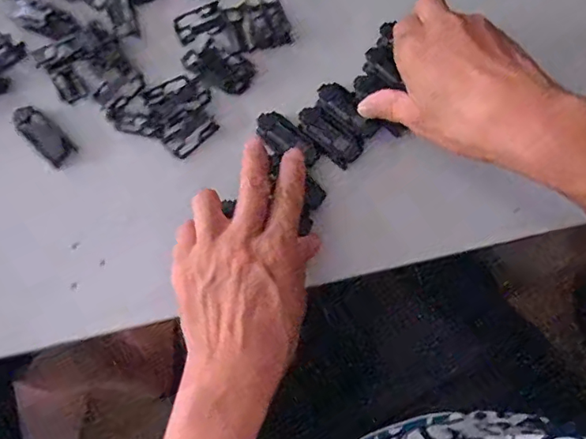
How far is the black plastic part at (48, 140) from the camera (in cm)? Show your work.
Edges: (16, 108), (66, 158)
True size ≈ 5.2 cm
Apparent size = √((66 - 16)² + (158 - 108)²) = 71 px
Focal length ≈ 530 px
Distance = focal length × true size / apparent size = 530 × 5.2 / 71 = 38.8 cm
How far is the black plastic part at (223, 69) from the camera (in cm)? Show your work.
Edges: (187, 51), (249, 86)
True size ≈ 5.2 cm
Apparent size = √((249 - 187)² + (86 - 51)²) = 71 px
Distance = focal length × true size / apparent size = 530 × 5.2 / 71 = 38.8 cm
